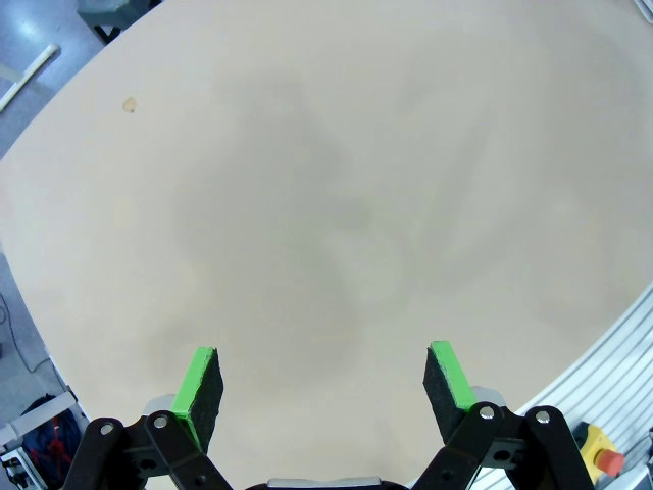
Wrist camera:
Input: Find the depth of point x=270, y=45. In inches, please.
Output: Roughly 12.9 inches from the viewpoint.
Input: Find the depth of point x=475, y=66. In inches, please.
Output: Roughly 12.6 inches from the viewpoint.
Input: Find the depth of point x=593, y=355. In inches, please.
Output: Roughly 17.8 inches from the viewpoint.
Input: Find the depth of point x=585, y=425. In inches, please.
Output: Roughly 17.4 inches from the viewpoint.
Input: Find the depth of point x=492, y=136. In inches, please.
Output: Roughly 12.6 inches from the viewpoint.
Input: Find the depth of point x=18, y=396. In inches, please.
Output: Roughly 47.6 inches from the viewpoint.
